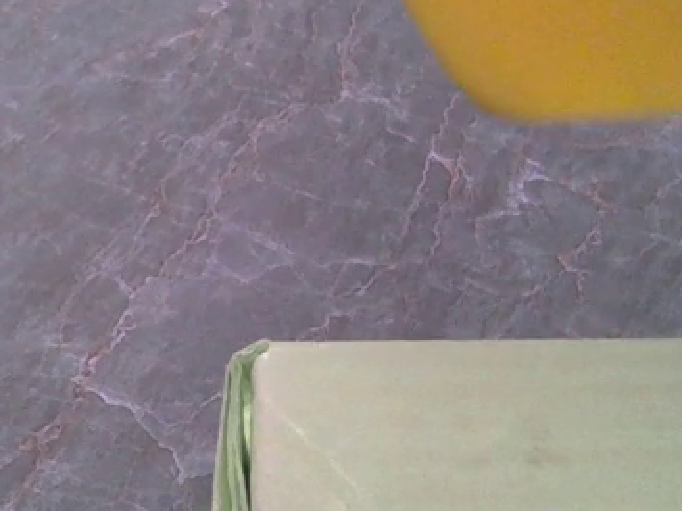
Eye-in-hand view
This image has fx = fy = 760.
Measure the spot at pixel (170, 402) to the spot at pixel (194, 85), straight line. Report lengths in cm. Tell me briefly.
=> Looks like 13.6cm.
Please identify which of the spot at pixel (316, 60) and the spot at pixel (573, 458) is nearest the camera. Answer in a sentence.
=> The spot at pixel (573, 458) is nearer the lens.
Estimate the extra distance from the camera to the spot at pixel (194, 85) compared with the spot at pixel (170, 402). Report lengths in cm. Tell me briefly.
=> Approximately 8.4cm.
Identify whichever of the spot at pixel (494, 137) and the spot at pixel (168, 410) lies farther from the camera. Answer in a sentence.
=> It would be the spot at pixel (494, 137).
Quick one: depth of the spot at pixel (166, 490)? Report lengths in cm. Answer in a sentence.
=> It's roughly 18.8cm from the lens.
